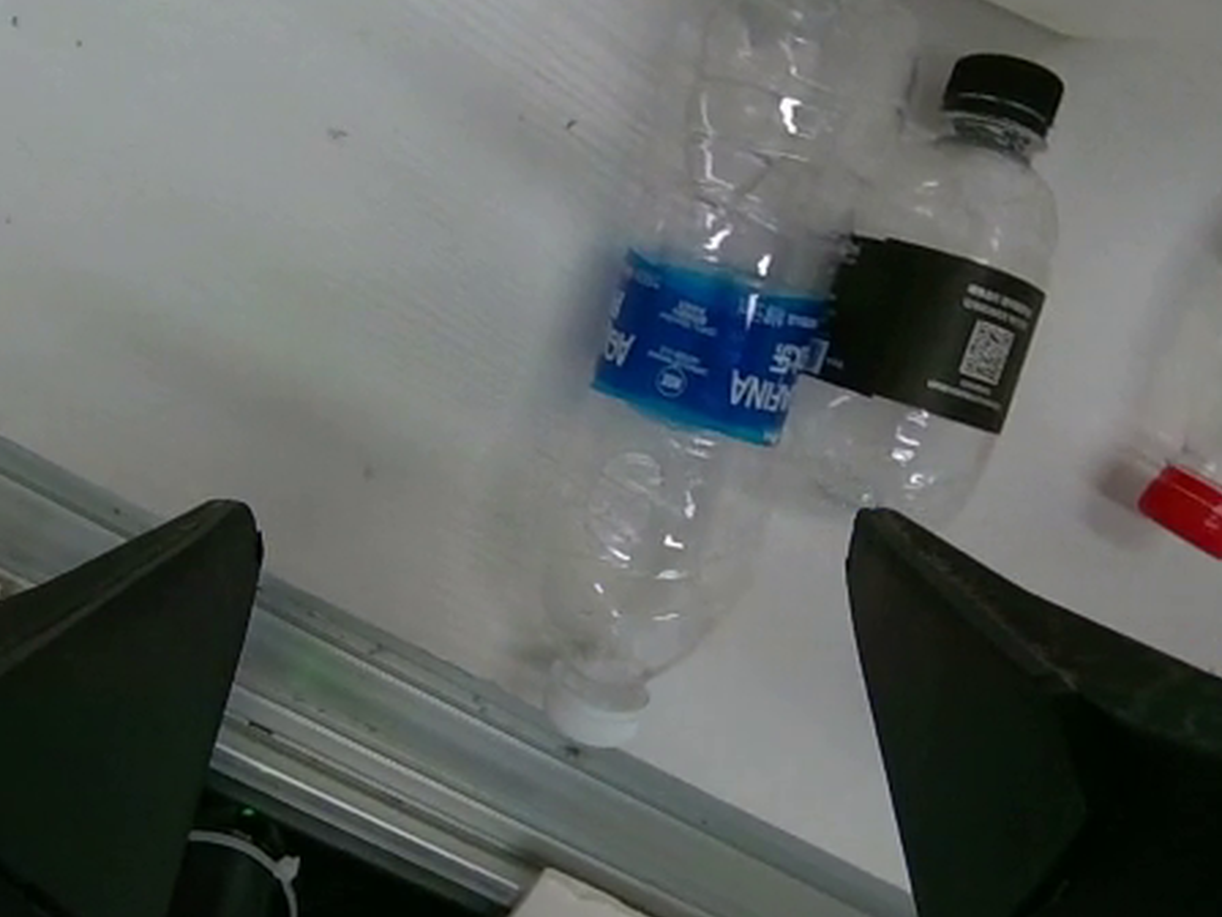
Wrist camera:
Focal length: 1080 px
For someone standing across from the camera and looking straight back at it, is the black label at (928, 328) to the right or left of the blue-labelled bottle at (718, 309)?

left

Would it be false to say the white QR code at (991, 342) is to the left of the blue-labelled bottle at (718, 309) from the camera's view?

yes

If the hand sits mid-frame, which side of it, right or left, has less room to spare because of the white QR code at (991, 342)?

right

